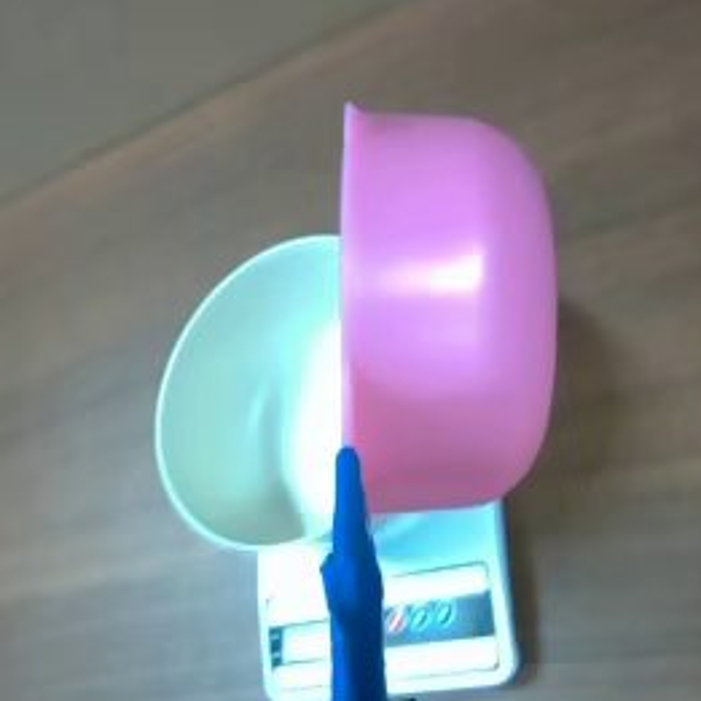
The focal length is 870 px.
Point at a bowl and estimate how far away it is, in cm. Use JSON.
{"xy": [449, 310], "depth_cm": 13.0}
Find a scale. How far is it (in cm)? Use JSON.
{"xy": [449, 637], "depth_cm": 45.3}
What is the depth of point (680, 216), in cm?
46.8
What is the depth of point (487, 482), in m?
0.145
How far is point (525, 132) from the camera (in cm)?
53.3
